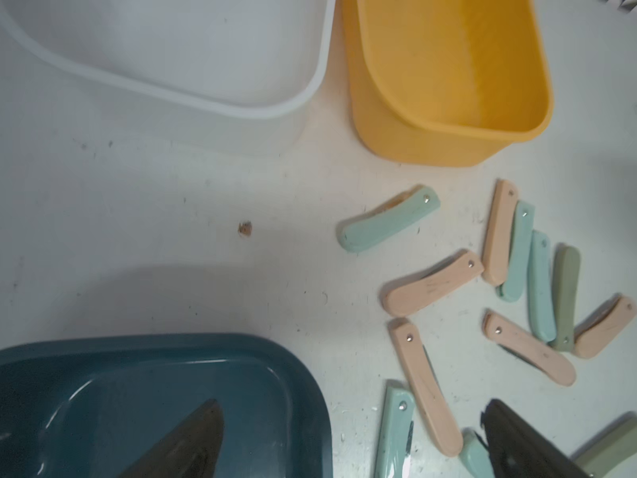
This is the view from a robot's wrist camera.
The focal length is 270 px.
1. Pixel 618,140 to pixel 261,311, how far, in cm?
46.8
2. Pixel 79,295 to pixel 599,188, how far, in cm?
50.4
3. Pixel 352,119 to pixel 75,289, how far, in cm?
24.3
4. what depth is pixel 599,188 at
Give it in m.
0.292
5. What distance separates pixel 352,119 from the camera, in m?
0.250
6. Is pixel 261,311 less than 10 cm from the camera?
no
